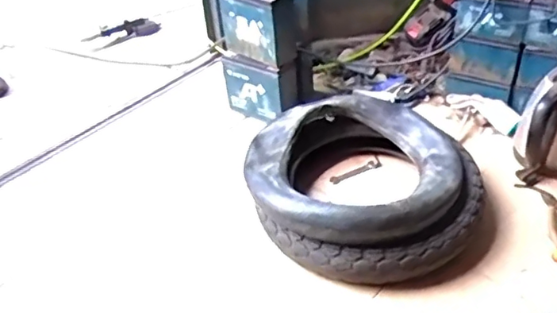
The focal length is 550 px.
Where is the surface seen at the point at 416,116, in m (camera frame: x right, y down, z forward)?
(0.303, -0.088, 1.206)

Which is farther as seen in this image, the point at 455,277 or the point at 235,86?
the point at 235,86

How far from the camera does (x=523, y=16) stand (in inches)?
47.60

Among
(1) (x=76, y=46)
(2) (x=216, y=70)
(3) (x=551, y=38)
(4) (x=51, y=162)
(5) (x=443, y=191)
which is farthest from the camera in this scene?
(1) (x=76, y=46)

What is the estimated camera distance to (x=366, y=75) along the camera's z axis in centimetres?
150.0

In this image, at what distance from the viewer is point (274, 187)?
1.032 m

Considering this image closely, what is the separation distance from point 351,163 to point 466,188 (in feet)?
0.962

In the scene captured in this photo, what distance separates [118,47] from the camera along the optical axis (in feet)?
6.709

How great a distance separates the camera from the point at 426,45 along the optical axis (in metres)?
1.447

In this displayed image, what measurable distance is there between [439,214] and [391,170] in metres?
0.292

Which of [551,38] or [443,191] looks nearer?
[443,191]

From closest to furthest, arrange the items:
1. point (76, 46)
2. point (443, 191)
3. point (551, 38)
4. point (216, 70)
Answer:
point (443, 191)
point (551, 38)
point (216, 70)
point (76, 46)

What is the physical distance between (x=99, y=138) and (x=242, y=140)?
37.6 centimetres

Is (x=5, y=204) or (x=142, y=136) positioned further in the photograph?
(x=142, y=136)

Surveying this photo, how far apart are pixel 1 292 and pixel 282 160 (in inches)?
24.15

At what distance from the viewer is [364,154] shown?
4.149 ft

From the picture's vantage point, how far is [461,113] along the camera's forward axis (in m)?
1.346

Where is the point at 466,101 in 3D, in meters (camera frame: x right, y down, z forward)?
(0.466, -0.137, 1.360)

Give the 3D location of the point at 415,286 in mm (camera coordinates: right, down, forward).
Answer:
(243, 230, 970)

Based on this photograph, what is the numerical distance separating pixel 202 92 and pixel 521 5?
0.882 meters

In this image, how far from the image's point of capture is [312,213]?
3.126ft

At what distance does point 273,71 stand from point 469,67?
47.6cm

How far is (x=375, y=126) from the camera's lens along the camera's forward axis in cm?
118.6
